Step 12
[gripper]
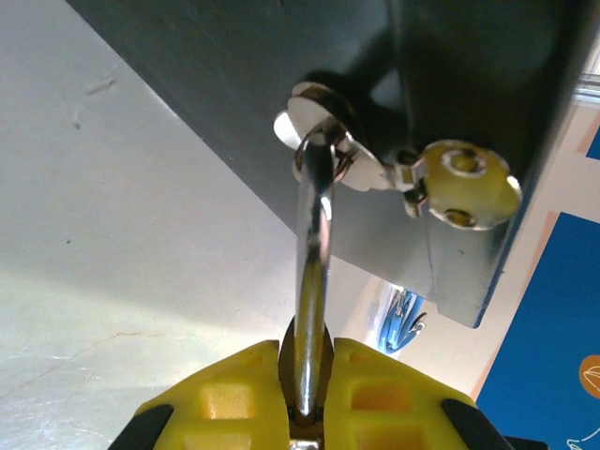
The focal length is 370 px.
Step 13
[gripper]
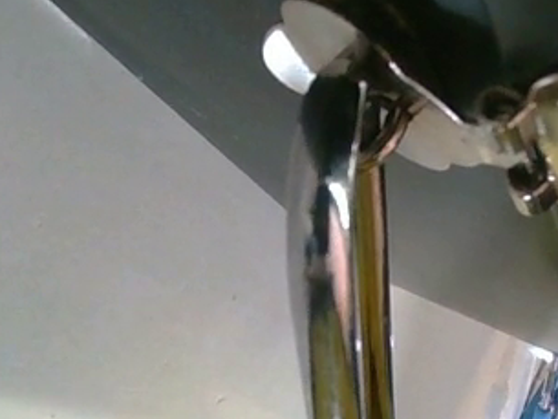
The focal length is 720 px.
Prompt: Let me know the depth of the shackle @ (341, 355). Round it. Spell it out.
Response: six centimetres

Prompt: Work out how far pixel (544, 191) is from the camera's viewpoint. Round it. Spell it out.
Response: six centimetres

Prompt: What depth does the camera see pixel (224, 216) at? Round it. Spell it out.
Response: fourteen centimetres

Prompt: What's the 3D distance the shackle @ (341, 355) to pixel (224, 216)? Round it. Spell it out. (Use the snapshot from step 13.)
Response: eight centimetres

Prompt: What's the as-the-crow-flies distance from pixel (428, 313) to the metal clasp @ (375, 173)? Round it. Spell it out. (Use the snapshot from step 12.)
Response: sixty-four centimetres

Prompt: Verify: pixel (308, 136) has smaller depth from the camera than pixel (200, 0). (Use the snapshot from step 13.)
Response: yes

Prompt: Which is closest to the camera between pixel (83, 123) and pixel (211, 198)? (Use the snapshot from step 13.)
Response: pixel (83, 123)

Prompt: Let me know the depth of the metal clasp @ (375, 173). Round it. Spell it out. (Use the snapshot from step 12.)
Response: seven centimetres

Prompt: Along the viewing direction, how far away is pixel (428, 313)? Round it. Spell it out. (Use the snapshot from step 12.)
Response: sixty-five centimetres

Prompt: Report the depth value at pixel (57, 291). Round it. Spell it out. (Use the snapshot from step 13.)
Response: twelve centimetres

